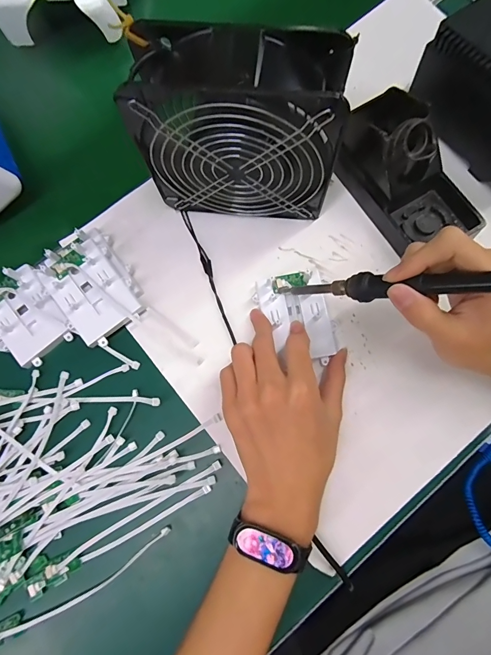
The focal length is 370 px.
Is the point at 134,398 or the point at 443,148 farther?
the point at 443,148

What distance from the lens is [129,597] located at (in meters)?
0.292

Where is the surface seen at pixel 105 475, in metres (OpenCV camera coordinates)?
(-0.119, 0.126, 0.315)

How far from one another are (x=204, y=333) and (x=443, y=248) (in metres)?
0.204

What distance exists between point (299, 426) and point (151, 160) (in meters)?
0.234

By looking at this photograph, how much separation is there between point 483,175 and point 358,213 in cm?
12.0

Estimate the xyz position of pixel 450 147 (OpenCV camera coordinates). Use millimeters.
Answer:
(204, -179, 367)

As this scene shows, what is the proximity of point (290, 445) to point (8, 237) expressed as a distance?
38.6 centimetres

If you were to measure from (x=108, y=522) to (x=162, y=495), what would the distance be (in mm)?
50

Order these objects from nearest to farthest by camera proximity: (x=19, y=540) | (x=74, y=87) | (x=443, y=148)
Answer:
(x=19, y=540) < (x=443, y=148) < (x=74, y=87)

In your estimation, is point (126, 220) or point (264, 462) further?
point (126, 220)

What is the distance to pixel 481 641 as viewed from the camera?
33.8cm

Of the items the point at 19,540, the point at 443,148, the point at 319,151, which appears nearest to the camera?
the point at 319,151

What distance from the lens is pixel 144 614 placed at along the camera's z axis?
0.949ft

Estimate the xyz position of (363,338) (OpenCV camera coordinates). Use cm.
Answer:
(10.7, 1.0, 33.4)

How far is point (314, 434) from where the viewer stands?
10.22 inches

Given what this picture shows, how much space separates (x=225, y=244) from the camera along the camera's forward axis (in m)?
0.362

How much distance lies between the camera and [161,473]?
1.009ft

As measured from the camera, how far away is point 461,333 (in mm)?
247

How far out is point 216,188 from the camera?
1.046 feet

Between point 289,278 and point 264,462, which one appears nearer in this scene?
point 264,462

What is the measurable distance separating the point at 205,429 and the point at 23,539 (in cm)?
16.8

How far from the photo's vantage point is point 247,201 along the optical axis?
0.330 metres
